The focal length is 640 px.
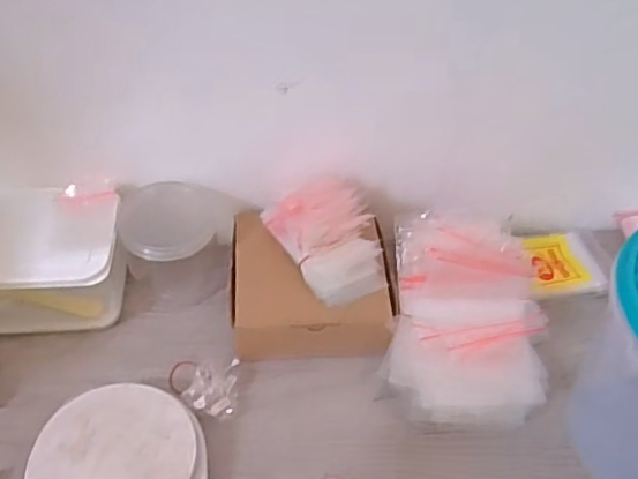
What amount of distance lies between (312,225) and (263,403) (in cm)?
18.0

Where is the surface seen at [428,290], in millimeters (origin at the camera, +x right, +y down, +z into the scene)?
(107, 51, 629)

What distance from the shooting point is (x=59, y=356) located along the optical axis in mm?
634

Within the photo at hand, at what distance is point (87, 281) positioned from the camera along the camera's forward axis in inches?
23.43

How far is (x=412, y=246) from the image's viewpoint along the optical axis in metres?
0.637

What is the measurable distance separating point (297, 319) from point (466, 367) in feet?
0.627

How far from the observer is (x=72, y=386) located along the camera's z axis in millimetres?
615

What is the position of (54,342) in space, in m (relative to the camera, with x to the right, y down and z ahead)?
(-0.268, 0.105, 0.645)

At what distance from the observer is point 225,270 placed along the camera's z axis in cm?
69.8

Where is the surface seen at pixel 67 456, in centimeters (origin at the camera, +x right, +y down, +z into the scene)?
(-21.1, 18.3, 52.7)

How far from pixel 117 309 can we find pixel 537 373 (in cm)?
42.7

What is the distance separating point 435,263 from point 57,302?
394mm

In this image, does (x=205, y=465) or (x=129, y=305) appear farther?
(x=129, y=305)

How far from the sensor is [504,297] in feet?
2.058

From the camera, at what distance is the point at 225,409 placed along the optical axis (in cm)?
58.7

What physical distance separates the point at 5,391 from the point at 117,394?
124mm

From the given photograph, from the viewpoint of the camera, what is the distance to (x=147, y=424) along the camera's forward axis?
1.797 ft

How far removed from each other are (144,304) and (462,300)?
0.331 meters

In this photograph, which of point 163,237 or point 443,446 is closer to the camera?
point 443,446

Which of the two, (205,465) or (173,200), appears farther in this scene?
(173,200)

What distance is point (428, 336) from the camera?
59.1 cm
